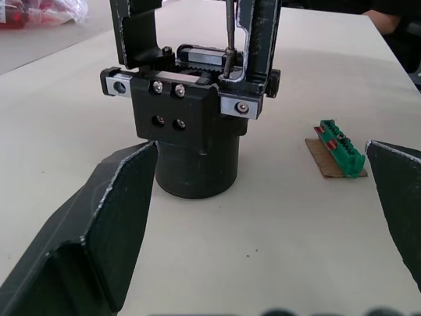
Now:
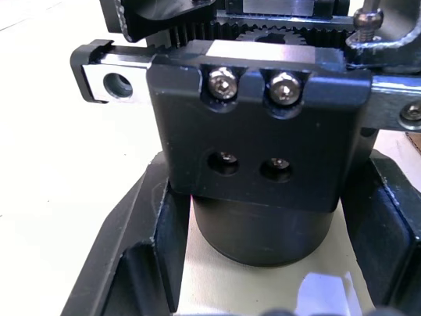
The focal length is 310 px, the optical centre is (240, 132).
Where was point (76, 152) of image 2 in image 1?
[88, 140]
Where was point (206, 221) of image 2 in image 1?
[164, 166]
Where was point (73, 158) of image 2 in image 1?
[86, 143]
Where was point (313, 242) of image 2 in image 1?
[224, 185]
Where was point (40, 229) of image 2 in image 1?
[66, 177]
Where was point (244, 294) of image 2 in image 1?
[183, 211]
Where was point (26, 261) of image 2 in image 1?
[60, 191]
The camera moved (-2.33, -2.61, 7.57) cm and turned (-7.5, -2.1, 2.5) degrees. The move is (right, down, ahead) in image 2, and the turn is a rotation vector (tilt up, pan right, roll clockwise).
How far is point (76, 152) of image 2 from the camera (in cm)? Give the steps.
In image 1: (88, 140)
Lens distortion: small
With the camera's turn undone = (88, 140) rotated by (7.5, 2.1, -2.5) degrees = (101, 106)
Disparity in y = 106 - 152 = -46 px
Pixels from centre = 106 - 132 = -26 px
Depth = (focal length * move down - pixels from centre * move ahead) / disparity = (310 * (-2.61) - (-26) * 7.57) / (-46) = (-809.1 - (-196.82)) / (-46) = -612.28 / (-46) = 13.3 cm
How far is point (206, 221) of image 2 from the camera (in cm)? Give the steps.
In image 1: (164, 166)
Lens distortion: small
With the camera's turn undone = (164, 166) rotated by (7.5, 2.1, -2.5) degrees = (177, 128)
Disparity in y = 128 - 221 = -93 px
Pixels from centre = 128 - 132 = -4 px
Depth = (focal length * move down - pixels from centre * move ahead) / disparity = (310 * (-2.61) - (-4) * 7.57) / (-93) = (-809.1 - (-30.28)) / (-93) = -778.82 / (-93) = 8.4 cm
